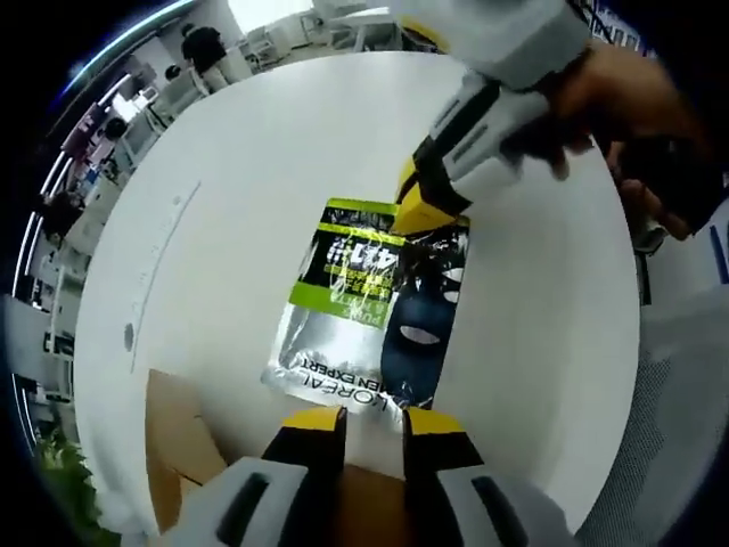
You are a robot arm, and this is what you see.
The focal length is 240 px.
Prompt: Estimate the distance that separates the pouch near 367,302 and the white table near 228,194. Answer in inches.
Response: That's roughly 8.5in.

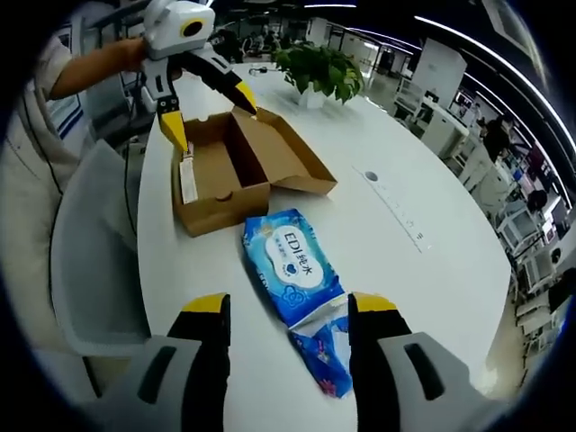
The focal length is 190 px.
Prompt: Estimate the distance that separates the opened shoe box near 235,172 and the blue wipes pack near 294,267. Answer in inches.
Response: That's roughly 10.6in.

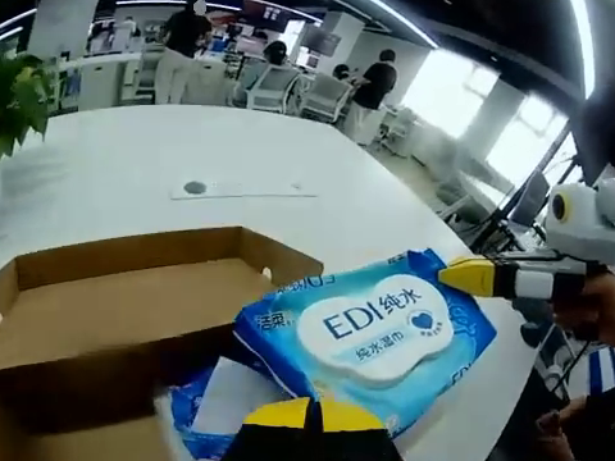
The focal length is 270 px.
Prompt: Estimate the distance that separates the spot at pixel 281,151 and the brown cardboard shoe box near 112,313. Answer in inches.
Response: That's roughly 23.7in.

